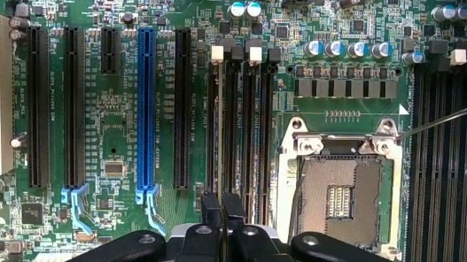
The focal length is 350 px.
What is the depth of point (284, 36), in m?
0.204
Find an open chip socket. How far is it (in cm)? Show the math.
Position in the image: (342, 194)
Edge pixels: (277, 186), (400, 189)
Apparent span = sqrt((400 - 277)^2 + (189 - 186)^2) = 123 px
True span ≈ 7.7 cm
Distance from the camera = focal length * true span / apparent span = 350 * 7.7 / 123 = 21.9 cm
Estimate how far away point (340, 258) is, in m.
0.095
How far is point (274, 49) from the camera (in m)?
0.187
